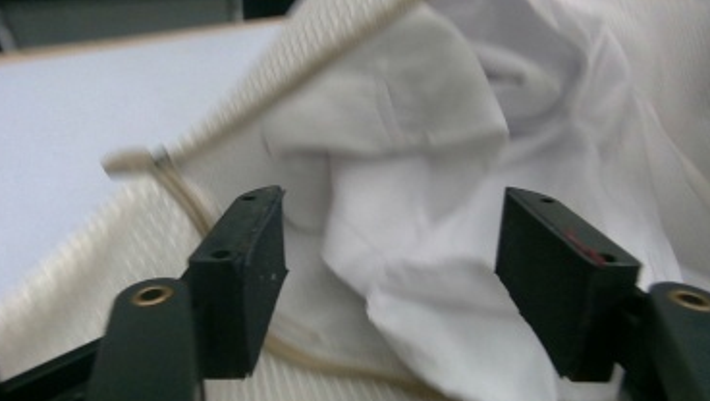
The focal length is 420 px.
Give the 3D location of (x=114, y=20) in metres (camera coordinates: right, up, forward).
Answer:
(-0.817, 0.614, 1.394)

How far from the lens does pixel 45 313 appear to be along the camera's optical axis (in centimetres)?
14.7

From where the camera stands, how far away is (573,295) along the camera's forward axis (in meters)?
0.072

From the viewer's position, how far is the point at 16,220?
188 mm

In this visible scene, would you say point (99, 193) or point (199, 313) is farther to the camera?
point (99, 193)

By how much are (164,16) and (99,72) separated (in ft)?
4.535

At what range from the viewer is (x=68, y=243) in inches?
6.83

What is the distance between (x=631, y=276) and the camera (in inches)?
2.64

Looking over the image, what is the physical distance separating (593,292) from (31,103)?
1.089ft

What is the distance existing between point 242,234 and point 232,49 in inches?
13.85

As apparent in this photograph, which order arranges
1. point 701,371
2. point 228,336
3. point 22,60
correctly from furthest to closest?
point 22,60
point 228,336
point 701,371

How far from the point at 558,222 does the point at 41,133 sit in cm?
28.1

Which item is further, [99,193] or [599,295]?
[99,193]

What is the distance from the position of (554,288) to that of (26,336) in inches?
6.44

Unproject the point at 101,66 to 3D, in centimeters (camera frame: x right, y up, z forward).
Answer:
(-20.0, 10.6, 32.3)

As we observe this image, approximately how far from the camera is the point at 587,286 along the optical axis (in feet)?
0.225

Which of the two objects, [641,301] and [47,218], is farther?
[47,218]

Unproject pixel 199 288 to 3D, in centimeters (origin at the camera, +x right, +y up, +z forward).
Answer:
(-2.5, -1.4, 6.8)

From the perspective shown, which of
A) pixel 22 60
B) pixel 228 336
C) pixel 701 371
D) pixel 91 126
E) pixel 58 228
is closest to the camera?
pixel 701 371

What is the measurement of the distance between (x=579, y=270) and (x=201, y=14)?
5.767ft

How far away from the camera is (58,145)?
23.6cm

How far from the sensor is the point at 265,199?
95 mm

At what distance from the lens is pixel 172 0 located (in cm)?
147.4
